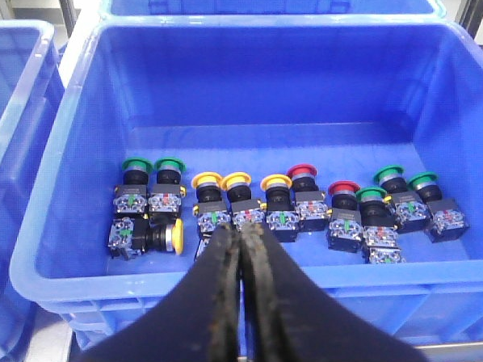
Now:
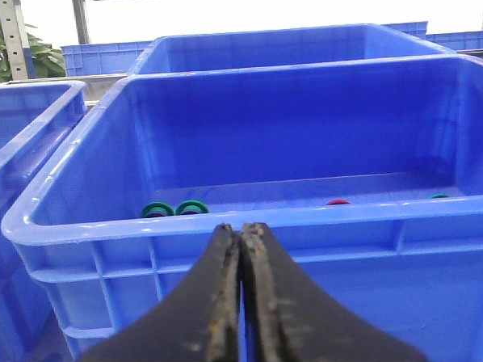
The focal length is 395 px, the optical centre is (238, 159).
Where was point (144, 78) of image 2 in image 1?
[118, 26]
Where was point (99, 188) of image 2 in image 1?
[84, 176]
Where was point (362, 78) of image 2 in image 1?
[346, 39]
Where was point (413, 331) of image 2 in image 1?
hidden
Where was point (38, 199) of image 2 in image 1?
[37, 241]
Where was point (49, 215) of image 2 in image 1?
[48, 249]
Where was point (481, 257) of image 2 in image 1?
[399, 297]
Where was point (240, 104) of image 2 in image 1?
[219, 57]
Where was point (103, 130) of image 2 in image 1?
[82, 114]
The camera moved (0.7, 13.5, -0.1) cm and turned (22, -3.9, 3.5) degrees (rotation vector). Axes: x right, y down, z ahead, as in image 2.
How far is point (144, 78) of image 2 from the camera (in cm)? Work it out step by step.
In image 1: (118, 26)
Lens distortion: small
Corrected for the turn = (118, 26) rotated by (-22, 3.9, -3.5) degrees = (149, 189)
Shift in y = 189 - 78 = 111 px
Pixels from centre = 189 - 159 = 30 px
Depth = (focal length × move down - pixels from centre × move ahead) / shift = (395 × 13.5 - 30 × (-0.1)) / 111 = (5332.5 - (-3)) / 111 = 5335.5 / 111 = 48.1 cm
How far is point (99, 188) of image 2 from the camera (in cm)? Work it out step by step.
In image 1: (84, 176)
Lens distortion: small
Corrected for the turn = (84, 176) rotated by (-22, 3.9, -3.5) degrees = (107, 346)
Shift in y = 346 - 188 = 158 px
Pixels from centre = 346 - 159 = 187 px
Depth = (focal length × move down - pixels from centre × move ahead) / shift = (395 × 13.5 - 187 × (-0.1)) / 158 = (5332.5 - (-18.7)) / 158 = 5351.2 / 158 = 33.9 cm
